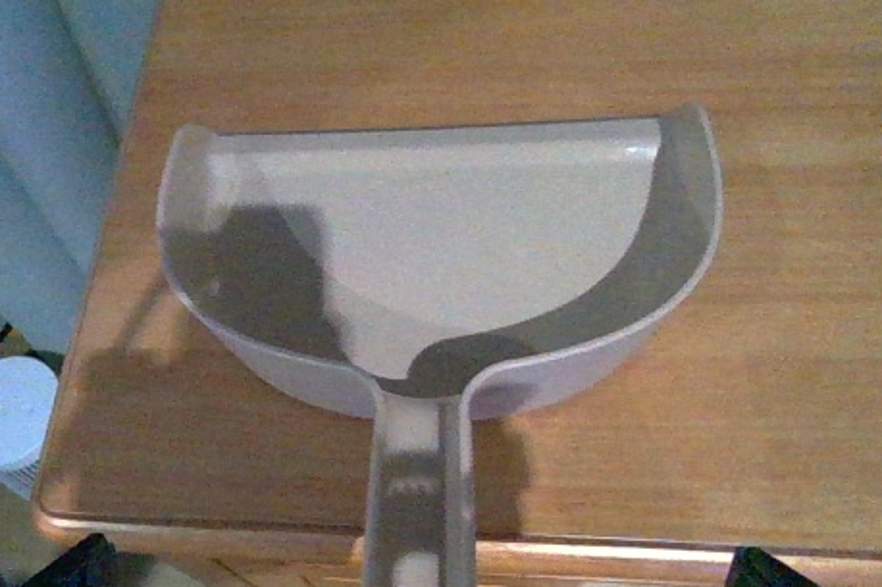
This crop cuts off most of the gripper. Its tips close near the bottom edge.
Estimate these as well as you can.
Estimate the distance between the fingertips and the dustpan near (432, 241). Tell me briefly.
Estimated at 254 millimeters.

